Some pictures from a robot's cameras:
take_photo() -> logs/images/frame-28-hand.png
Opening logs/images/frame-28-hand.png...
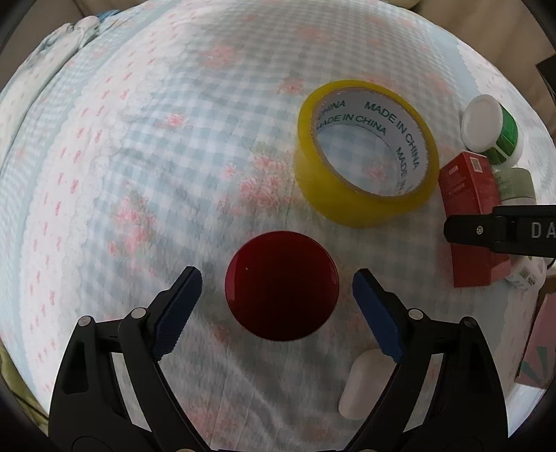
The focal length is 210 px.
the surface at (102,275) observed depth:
113 millimeters
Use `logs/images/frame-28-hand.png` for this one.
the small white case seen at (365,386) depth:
95 millimeters
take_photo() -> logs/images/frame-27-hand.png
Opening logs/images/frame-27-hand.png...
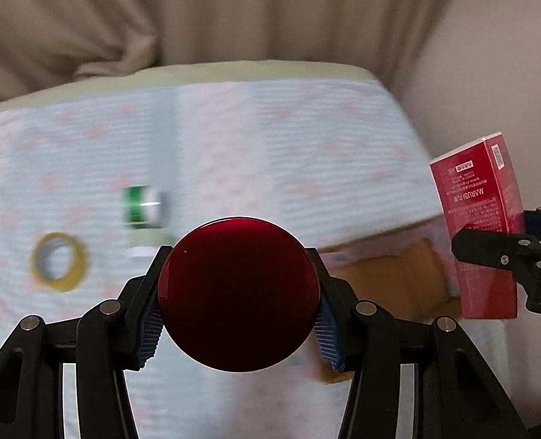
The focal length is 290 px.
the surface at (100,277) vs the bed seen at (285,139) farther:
the bed seen at (285,139)
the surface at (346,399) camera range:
355 millimeters
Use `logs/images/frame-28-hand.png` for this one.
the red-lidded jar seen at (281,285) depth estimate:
91 millimeters
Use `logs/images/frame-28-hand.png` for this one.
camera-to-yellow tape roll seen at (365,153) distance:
137 millimeters
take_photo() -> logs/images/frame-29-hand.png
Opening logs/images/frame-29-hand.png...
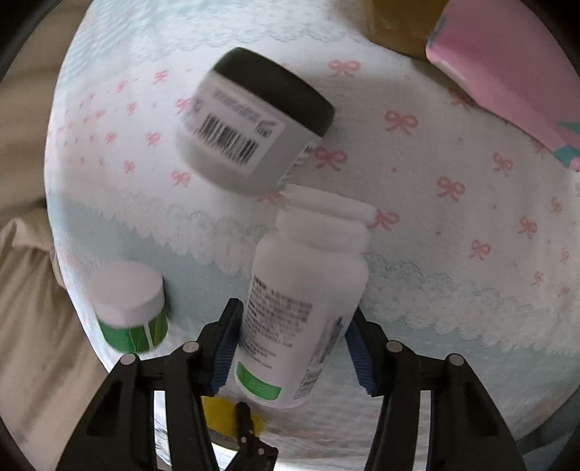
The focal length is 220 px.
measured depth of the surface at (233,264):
129 millimeters
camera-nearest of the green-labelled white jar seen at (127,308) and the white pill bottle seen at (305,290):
the white pill bottle
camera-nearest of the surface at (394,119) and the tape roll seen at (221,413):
the surface at (394,119)
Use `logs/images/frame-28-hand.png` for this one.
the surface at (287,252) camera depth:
95 millimeters
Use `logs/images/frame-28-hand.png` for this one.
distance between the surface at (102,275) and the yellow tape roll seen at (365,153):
212 millimeters
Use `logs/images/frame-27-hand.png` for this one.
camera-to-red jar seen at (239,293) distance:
82 millimeters
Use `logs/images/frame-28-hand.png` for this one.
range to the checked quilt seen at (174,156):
136 millimeters
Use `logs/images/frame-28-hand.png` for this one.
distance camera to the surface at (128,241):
120 millimeters
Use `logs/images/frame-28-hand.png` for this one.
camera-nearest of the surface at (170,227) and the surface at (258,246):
the surface at (258,246)
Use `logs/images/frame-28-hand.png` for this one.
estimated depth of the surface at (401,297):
111 millimeters
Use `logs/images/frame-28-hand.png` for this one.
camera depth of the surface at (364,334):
106 millimeters
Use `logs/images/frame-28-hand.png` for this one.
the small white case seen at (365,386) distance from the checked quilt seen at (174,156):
204 millimeters
